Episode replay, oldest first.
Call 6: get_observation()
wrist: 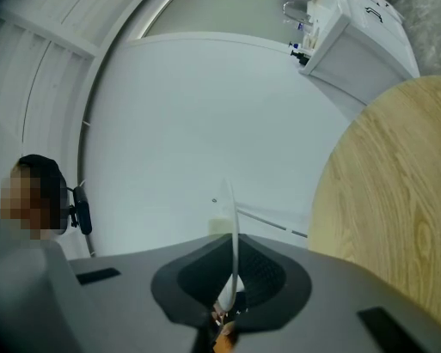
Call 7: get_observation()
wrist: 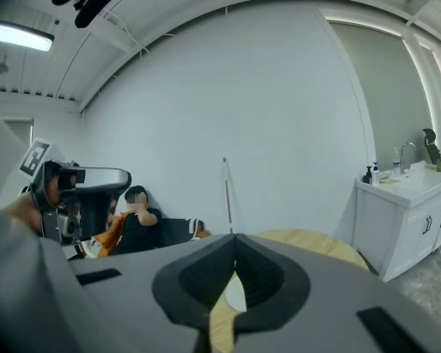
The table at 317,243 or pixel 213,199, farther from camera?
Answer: pixel 213,199
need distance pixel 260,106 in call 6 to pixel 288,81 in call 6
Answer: about 0.265 metres
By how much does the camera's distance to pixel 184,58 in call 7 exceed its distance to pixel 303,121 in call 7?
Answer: about 0.304 metres
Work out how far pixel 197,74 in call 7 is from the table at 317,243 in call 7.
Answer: about 1.521 metres
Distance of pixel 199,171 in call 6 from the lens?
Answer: about 0.847 metres
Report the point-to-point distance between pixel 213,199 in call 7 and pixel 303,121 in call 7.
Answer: about 0.943 metres
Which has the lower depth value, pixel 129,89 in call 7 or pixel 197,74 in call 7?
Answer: pixel 197,74 in call 7
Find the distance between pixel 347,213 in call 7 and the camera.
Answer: about 0.695 metres
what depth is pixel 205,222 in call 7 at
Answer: about 1.164 metres
